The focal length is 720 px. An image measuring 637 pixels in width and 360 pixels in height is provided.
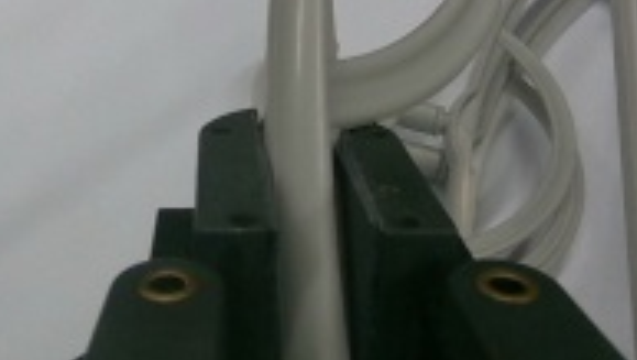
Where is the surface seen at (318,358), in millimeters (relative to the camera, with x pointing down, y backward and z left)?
(20, -85, 0)

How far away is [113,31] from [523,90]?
198 mm

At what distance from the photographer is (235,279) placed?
0.078m

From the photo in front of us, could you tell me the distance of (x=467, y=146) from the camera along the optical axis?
31.9cm

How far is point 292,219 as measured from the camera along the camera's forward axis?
0.296ft

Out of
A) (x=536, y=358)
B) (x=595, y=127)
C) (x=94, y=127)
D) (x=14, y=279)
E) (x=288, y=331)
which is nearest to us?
(x=536, y=358)

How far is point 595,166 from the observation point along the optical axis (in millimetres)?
343

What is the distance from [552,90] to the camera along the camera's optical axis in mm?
339

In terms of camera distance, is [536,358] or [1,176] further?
[1,176]

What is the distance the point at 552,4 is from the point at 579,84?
4.5 centimetres

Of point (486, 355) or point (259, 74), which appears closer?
point (486, 355)

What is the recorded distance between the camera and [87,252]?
0.281m

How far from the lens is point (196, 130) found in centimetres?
32.0

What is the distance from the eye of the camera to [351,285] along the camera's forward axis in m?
0.088

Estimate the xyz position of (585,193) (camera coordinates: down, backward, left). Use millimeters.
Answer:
(5, -335, -117)

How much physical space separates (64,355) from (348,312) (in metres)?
0.203

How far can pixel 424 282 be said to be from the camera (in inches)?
3.16

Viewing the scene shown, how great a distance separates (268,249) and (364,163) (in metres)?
0.021

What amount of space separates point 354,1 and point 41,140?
176 mm

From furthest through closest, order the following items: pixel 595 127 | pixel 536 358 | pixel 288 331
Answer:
1. pixel 595 127
2. pixel 288 331
3. pixel 536 358

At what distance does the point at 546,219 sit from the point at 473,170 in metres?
0.035

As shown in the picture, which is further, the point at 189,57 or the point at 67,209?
the point at 189,57

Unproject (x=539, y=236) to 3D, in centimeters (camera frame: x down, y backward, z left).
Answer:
(2.3, -31.2, -9.0)
